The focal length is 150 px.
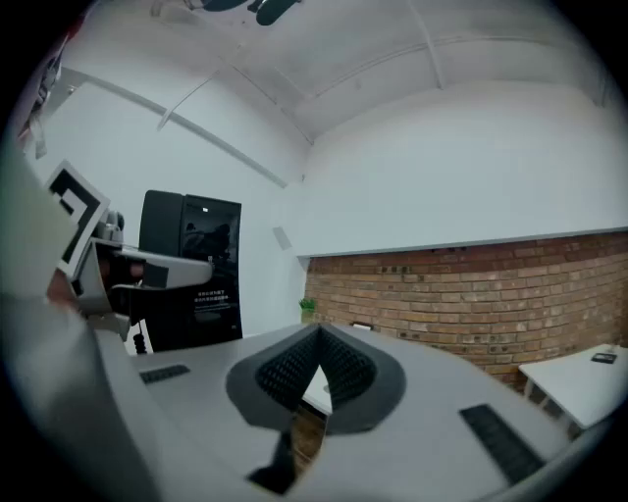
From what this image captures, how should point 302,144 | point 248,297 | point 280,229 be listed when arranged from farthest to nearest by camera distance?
point 302,144, point 280,229, point 248,297

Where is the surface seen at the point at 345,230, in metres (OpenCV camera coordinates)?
(0.198, -0.133, 1.057)

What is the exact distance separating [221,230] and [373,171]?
1182 millimetres

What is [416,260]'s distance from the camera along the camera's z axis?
84.6cm

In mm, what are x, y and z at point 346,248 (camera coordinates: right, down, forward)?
(197, -4, 1017)

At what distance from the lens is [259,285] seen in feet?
3.77

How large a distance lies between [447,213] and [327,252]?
82.5cm

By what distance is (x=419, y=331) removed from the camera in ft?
2.32

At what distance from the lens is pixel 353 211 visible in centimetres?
105.8

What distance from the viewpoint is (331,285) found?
1.20 m

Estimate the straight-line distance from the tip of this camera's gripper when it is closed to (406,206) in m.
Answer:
0.94

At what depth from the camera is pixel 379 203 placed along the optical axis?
3.067ft

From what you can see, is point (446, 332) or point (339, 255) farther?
point (339, 255)

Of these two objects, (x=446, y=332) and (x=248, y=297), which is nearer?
(x=446, y=332)

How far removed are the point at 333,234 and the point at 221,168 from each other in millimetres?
1067

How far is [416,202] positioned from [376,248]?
37.5 centimetres

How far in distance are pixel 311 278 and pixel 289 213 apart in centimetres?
66.4

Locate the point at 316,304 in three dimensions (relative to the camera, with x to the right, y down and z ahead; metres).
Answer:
(-0.019, 0.481, 1.238)

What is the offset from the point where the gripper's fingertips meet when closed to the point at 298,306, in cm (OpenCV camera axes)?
(-17.5, 47.4, 119.6)

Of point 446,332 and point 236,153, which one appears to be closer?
point 446,332

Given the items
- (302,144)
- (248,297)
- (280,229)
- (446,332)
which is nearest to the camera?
(446,332)

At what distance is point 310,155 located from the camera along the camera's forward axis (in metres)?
1.71

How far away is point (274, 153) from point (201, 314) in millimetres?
1649

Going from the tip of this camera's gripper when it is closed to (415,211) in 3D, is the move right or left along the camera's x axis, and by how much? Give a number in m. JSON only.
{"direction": "right", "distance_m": 0.575}

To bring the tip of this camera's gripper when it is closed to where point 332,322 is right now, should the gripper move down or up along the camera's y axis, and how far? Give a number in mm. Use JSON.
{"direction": "down", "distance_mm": 523}

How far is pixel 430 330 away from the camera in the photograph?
671mm

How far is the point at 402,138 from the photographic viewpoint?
0.92 meters
